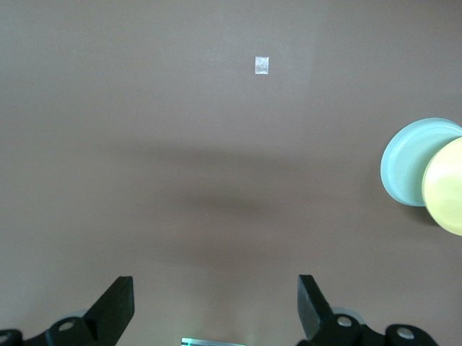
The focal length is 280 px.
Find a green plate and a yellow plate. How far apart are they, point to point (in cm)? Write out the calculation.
Green plate: at (404, 162), depth ≈ 52.6 cm
Yellow plate: at (447, 187), depth ≈ 49.1 cm
Offset across the image ≈ 7.2 cm
Depth offset = 52.6 - 49.1 = 3.5 cm
Distance = √(offset across the image² + depth offset²) = √(7.2² + 3.5²) = 8.0 cm
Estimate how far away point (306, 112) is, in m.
0.525
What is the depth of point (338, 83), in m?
0.510
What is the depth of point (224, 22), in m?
0.483
